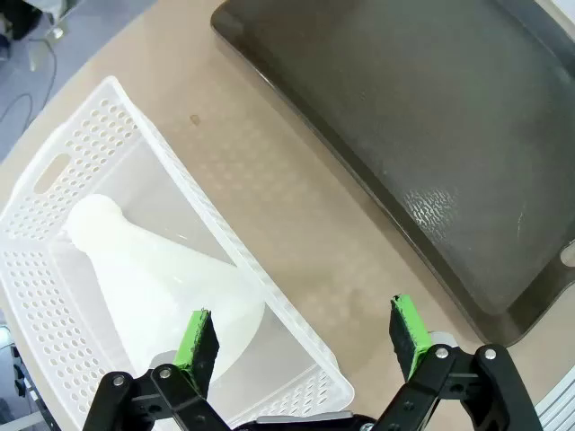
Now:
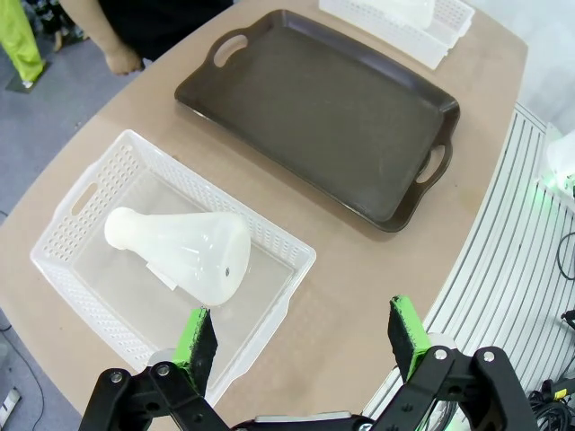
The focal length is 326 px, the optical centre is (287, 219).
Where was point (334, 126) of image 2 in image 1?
[465, 121]
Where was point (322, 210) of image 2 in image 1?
[405, 270]
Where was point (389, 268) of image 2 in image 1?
hidden
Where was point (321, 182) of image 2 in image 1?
[417, 221]
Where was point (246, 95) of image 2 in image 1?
[329, 33]
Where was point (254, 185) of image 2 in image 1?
[305, 195]
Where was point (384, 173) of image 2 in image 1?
[521, 231]
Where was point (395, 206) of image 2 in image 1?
[517, 292]
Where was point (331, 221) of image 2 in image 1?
[411, 292]
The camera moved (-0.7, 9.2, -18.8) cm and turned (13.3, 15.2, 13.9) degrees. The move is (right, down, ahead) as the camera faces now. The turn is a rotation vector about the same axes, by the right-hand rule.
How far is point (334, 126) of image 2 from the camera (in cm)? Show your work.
Match in image 1: (465, 121)
Lens distortion: too large to triangulate
Depth by eye ~ 47.0 cm
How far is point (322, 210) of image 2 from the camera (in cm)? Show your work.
Match in image 1: (405, 270)
Lens distortion: too large to triangulate
Depth by eye ~ 43.1 cm
